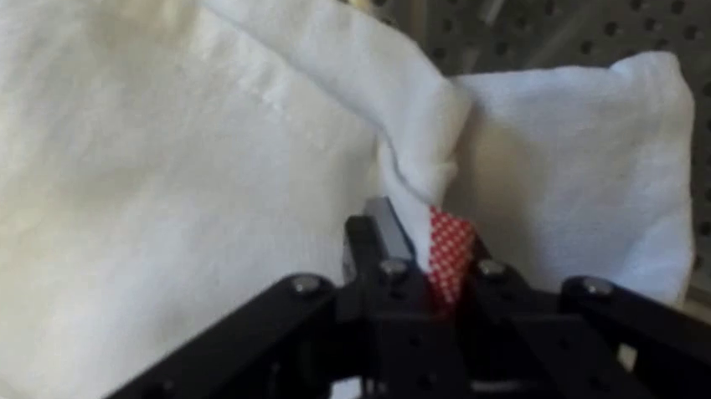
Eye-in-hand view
Q1. What's the z-distance of pixel <627, 33> from the camera?
A1. 19.8 centimetres or so.

Q2. How far apart are pixel <218, 38> and pixel <90, 389> in real space, point to point?
A2. Looks like 10.4 centimetres.

Q3. Pixel <90, 389> is less than 30 centimetres from camera, true?
A3. Yes.

Q4. How far back from the lens is pixel <564, 124>?
A4. The camera is 17.5 centimetres from pixel <564, 124>.

